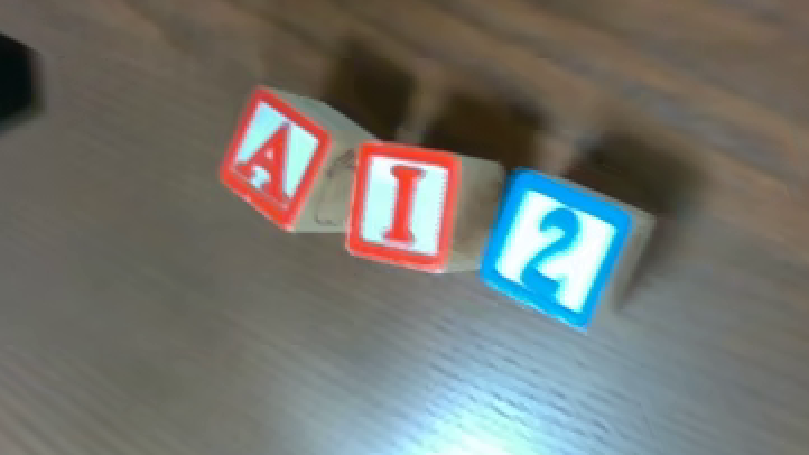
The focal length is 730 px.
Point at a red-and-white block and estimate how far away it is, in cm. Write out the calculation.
Position in the image: (424, 191)
Endpoints: (413, 266), (433, 152)
Span in pixels = √((433 − 413)² + (266 − 152)²) = 116 px
Actual span ≈ 2.9 cm
Distance = focal length × actual span / span in pixels = 730 × 2.9 / 116 = 18.2 cm
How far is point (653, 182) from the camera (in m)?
0.190
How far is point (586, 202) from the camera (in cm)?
16.6
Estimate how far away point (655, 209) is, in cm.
19.1
